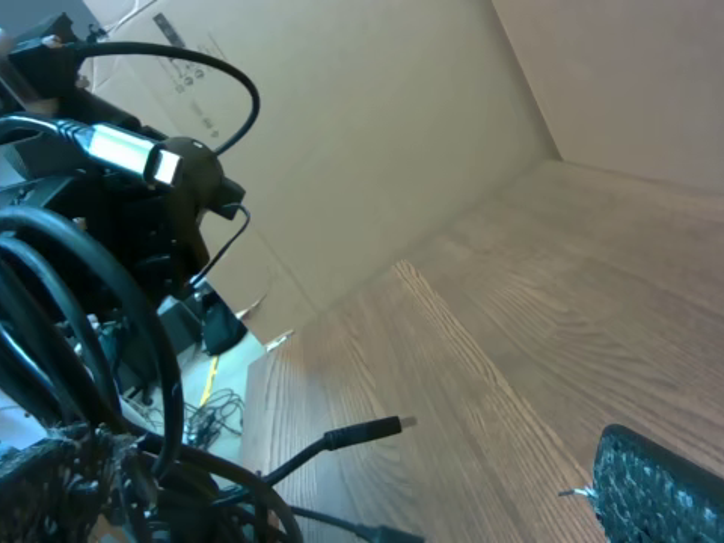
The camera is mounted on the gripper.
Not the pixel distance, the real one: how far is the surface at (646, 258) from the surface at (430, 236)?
20.5 inches
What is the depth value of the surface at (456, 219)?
43.7 inches
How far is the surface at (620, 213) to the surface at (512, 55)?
17.2 inches
